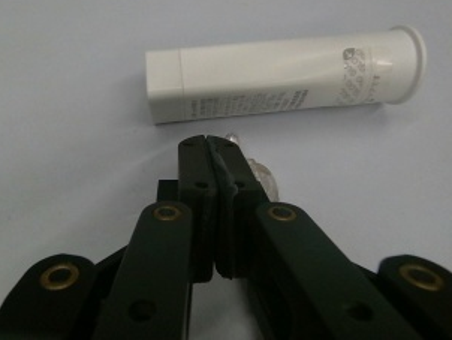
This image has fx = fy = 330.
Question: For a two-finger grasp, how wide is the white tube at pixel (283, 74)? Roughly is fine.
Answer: 2 cm.

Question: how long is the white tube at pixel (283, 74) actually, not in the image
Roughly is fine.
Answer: 9 cm.

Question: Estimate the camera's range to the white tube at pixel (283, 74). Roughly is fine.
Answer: 10 cm.

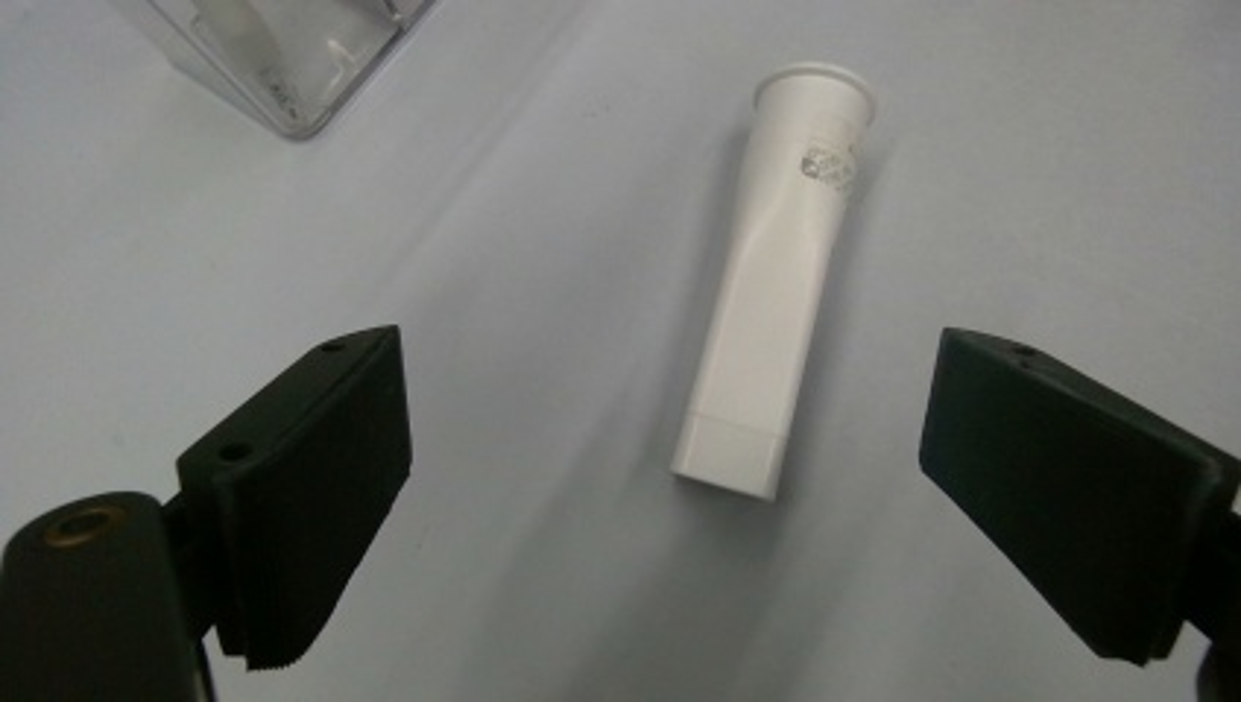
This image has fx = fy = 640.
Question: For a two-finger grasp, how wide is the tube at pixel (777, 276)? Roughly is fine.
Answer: 2 cm.

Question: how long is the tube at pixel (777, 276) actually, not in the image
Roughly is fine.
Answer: 9 cm.

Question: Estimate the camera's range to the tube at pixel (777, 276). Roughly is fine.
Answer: 13 cm.

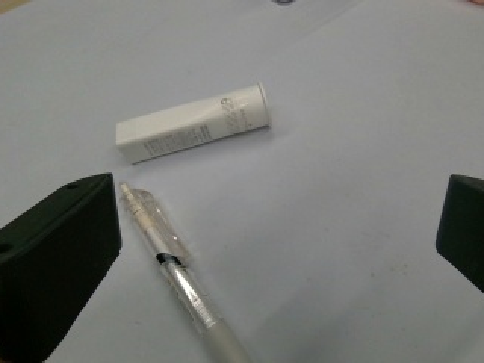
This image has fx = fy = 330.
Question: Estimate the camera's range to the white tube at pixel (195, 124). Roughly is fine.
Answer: 18 cm.

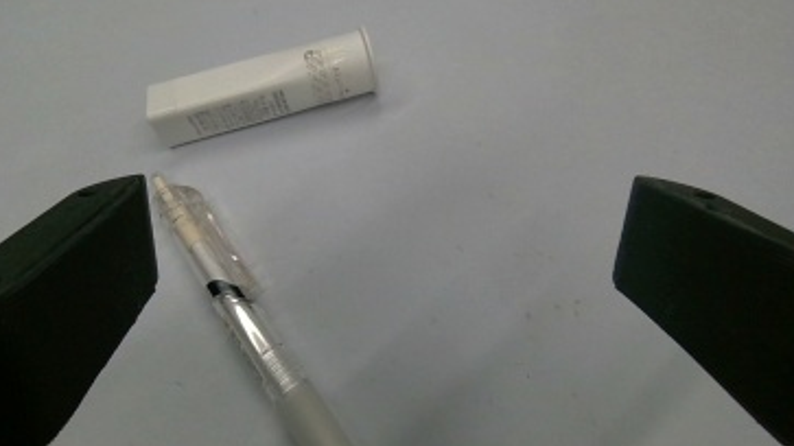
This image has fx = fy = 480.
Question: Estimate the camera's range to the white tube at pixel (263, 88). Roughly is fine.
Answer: 18 cm.

